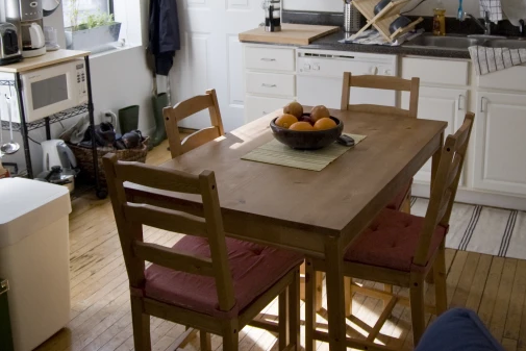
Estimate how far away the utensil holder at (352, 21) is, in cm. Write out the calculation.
Edge pixels: (349, 0), (349, 36)
Physical size ≈ 23.5 cm
Size in the image = 36 - 0 = 36 px
Focal length ≈ 670 px
Depth = focal length · physical size / size in the image = 670 · 23.5 / 36 = 437.4 cm
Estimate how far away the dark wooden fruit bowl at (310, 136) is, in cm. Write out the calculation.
Edge pixels: (272, 133), (342, 131)
Physical size ≈ 24.2 cm
Size in the image = √((342 - 272)² + (133 - 131)²) = 70 px
Depth = focal length · physical size / size in the image = 670 · 24.2 / 70 = 231.6 cm
